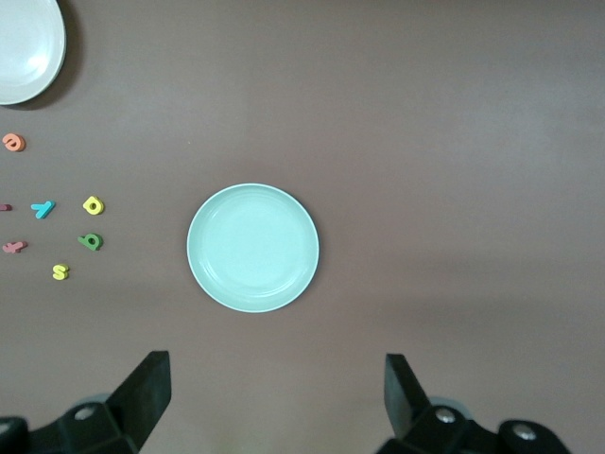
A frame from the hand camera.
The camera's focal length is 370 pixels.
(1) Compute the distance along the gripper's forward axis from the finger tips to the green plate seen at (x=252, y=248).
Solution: 40.6 cm from the fingertips.
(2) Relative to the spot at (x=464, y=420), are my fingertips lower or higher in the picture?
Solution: In the picture, the fingertips appear higher than the spot at (x=464, y=420).
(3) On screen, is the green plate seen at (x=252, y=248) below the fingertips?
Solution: No.
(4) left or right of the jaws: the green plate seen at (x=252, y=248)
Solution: I'd say left.
